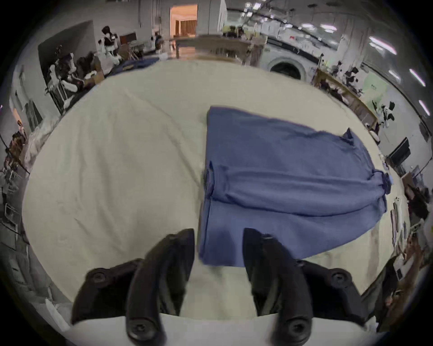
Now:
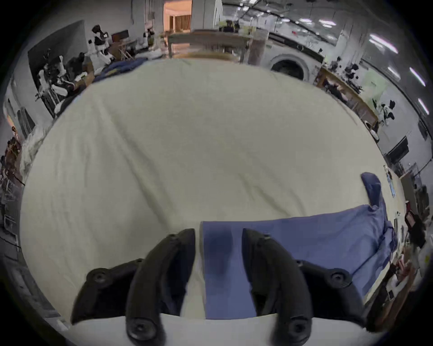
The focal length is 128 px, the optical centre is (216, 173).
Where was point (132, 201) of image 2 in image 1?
[155, 136]
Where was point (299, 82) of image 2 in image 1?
[294, 80]
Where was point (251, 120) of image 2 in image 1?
[245, 98]
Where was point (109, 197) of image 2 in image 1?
[135, 136]
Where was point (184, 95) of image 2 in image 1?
[195, 82]
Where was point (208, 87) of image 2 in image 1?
[213, 78]
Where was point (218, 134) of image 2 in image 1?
[221, 104]
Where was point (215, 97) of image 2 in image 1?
[219, 84]
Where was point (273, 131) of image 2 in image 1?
[263, 105]
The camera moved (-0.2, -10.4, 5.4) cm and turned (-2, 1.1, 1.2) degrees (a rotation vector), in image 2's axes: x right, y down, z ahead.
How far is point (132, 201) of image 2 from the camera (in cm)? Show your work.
In image 1: (155, 136)
Lens distortion: too large to triangulate
Depth ~ 14.0 cm
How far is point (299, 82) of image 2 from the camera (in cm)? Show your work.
In image 1: (294, 80)
Lens distortion: too large to triangulate
Depth ~ 51.8 cm
